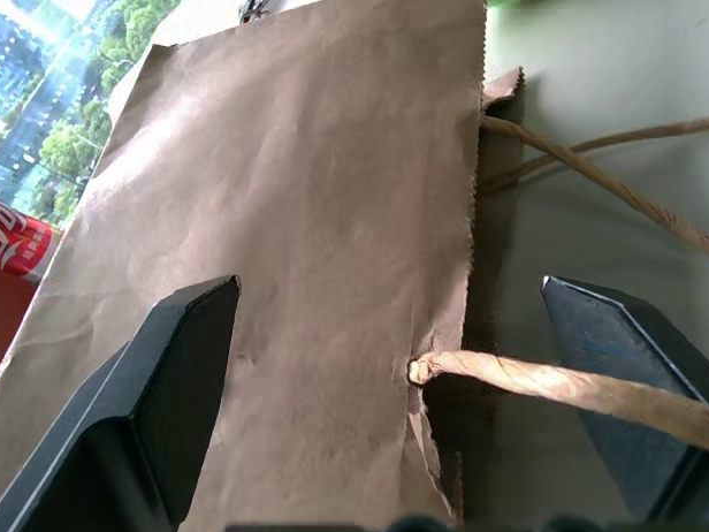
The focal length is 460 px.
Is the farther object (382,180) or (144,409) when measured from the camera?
(382,180)

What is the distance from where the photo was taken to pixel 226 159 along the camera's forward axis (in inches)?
7.00

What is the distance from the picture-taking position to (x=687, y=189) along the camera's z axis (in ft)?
0.367

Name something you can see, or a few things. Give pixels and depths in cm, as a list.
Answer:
- handle (528, 377): 6.9 cm

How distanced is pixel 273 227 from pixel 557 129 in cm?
9.5

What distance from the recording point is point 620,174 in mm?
125

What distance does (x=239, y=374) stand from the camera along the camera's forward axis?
0.126 metres

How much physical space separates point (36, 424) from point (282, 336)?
0.094 meters

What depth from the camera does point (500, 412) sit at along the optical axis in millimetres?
110

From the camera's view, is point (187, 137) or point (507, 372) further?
point (187, 137)

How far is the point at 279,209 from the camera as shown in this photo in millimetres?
144

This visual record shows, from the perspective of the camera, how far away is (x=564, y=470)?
0.099 meters

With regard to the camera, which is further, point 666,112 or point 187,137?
point 187,137

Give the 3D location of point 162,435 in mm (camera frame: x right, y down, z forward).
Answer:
(-28, 25, 66)

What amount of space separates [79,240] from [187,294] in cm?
13.4

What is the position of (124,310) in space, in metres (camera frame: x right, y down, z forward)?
(-0.082, 0.016, 0.161)

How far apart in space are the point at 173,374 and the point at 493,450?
7.7 cm

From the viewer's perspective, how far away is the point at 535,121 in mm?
149
